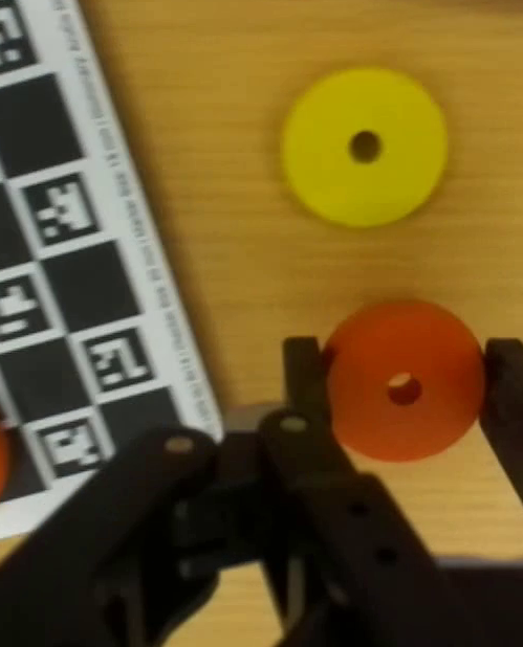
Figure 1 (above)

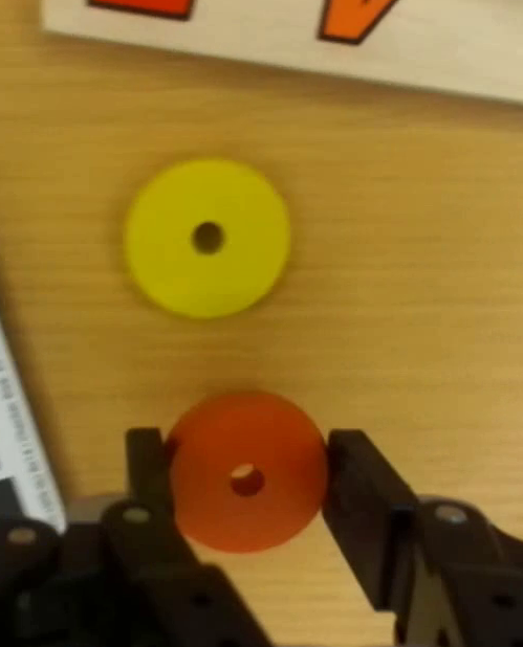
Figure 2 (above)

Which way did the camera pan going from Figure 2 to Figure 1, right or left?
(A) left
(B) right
A
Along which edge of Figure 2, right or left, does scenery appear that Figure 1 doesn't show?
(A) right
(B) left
A
